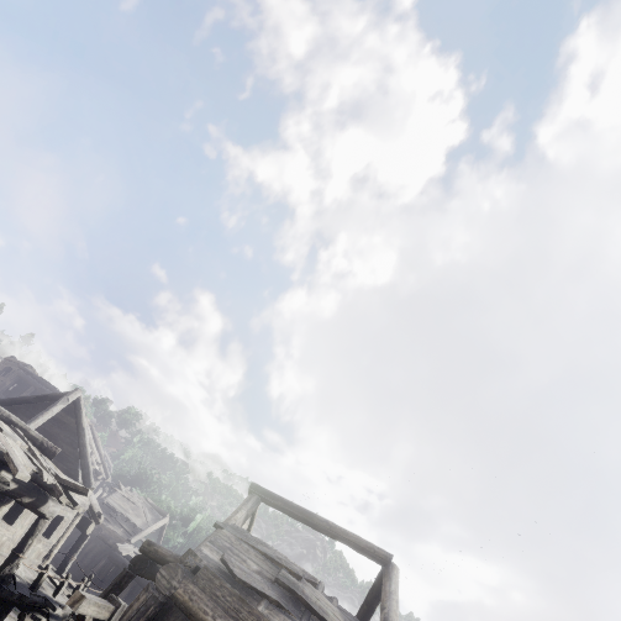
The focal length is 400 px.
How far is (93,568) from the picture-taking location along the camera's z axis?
25.9 metres

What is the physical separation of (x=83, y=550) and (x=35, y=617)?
16521mm

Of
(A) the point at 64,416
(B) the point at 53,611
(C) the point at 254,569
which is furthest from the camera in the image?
(A) the point at 64,416

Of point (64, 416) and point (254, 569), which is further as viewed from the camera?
point (64, 416)

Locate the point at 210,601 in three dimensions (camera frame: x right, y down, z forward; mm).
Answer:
(-2019, 5843, 7887)

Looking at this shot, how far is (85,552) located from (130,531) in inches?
116

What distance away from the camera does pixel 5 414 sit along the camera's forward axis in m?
13.3

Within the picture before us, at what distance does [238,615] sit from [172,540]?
3620 centimetres

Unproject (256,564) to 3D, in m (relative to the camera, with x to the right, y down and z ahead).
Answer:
(-1.32, 6.10, 9.45)

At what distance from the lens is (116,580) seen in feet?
38.4

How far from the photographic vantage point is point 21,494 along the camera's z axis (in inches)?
428

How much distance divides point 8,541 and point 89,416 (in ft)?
221

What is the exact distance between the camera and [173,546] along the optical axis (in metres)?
40.8

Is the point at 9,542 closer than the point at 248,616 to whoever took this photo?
No

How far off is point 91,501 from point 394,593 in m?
13.8

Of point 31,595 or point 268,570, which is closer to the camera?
point 268,570

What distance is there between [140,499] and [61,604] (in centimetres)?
2040

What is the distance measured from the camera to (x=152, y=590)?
25.4ft

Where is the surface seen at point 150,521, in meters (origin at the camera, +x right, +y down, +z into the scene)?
(-12.55, 16.45, 30.55)

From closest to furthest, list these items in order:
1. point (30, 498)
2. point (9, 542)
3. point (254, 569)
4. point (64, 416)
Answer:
point (254, 569)
point (30, 498)
point (9, 542)
point (64, 416)

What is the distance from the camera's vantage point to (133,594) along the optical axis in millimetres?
25163

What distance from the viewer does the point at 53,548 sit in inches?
633

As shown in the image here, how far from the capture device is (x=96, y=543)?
2690 centimetres
